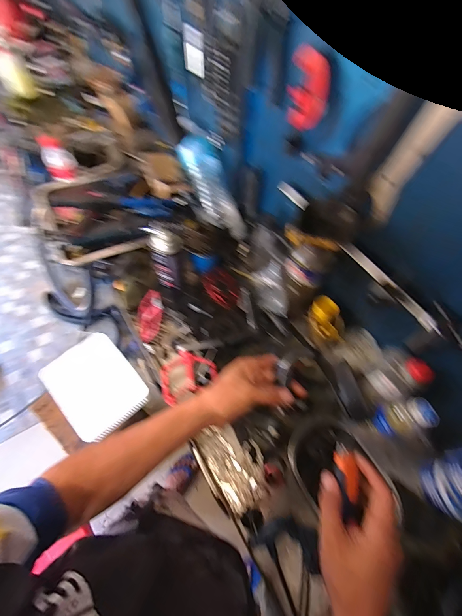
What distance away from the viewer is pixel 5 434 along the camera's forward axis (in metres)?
1.343

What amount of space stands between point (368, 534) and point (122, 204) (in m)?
0.814

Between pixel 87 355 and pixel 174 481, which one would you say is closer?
pixel 87 355

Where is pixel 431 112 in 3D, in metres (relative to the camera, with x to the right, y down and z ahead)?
(0.238, -0.232, 0.329)

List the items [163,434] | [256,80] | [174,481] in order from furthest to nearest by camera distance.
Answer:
[174,481] → [256,80] → [163,434]

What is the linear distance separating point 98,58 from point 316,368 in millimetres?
1739

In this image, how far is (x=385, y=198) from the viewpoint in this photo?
424mm

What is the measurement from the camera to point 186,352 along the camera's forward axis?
60.5 centimetres

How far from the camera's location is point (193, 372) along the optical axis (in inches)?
23.82

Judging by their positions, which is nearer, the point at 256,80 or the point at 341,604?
the point at 341,604

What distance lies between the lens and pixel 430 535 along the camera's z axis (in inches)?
18.63

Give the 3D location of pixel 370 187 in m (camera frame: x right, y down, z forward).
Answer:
(0.217, -0.187, 0.431)

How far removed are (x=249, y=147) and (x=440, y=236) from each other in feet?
1.466

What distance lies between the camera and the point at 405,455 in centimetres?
58.1

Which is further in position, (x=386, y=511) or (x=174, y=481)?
(x=174, y=481)

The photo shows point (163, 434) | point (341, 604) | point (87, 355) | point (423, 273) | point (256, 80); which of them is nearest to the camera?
point (341, 604)

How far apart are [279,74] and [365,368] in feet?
1.869

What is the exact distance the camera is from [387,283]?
46.4 centimetres

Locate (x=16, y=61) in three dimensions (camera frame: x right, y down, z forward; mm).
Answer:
(-977, -1120, 1261)

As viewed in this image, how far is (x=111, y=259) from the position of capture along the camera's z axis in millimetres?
716

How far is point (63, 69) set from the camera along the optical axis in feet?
4.153

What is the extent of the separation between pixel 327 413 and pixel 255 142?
2.015ft

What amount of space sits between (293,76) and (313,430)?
25.70 inches
